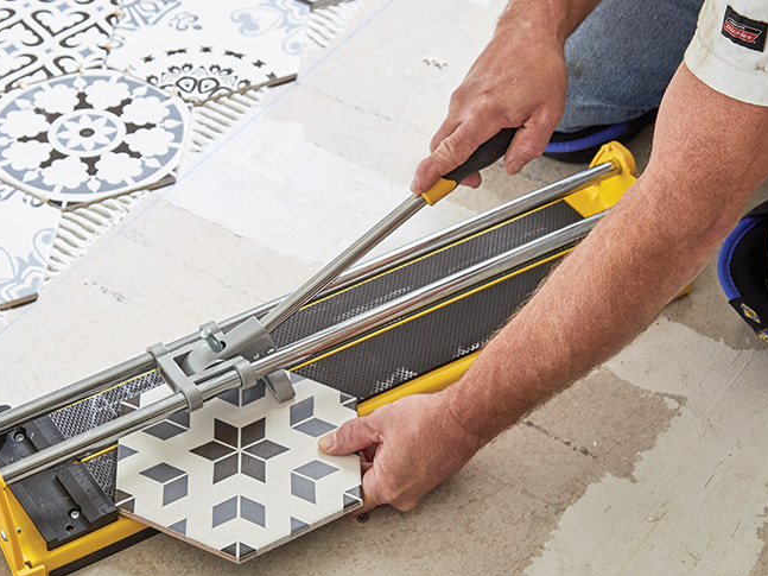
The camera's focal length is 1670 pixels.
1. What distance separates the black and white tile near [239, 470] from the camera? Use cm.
137
